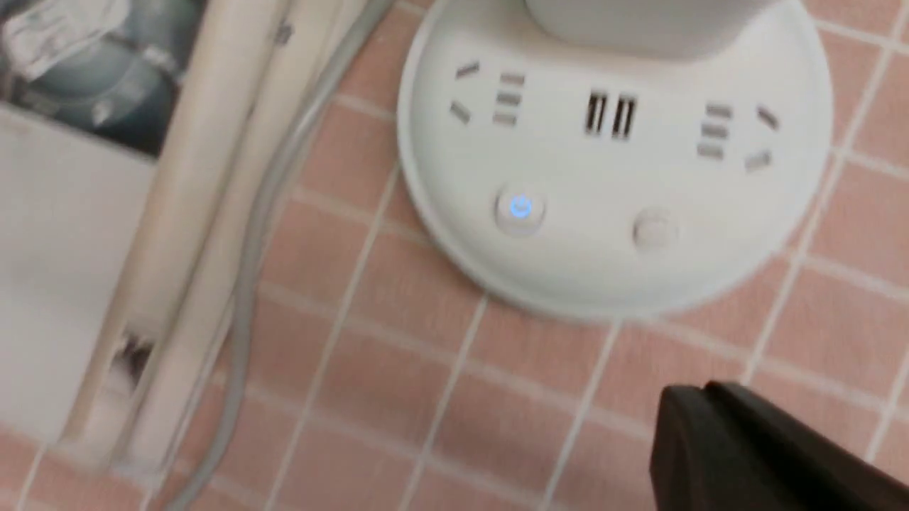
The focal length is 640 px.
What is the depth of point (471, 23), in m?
0.20
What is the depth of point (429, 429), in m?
0.24
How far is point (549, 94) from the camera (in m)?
0.20
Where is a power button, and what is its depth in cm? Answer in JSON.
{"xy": [519, 203], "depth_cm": 20.2}
